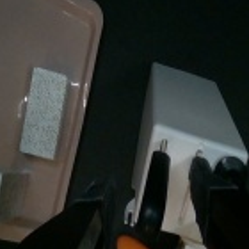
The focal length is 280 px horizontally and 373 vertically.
The white box @ (182, 125) and the spot at (52, 198) differ in depth, and the closer of them is the white box @ (182, 125).
Out of the spot at (233, 4) and the spot at (27, 146), closest to the camera is the spot at (27, 146).
Going straight from the white box @ (182, 125) to the spot at (98, 38) covers 16.7 cm.
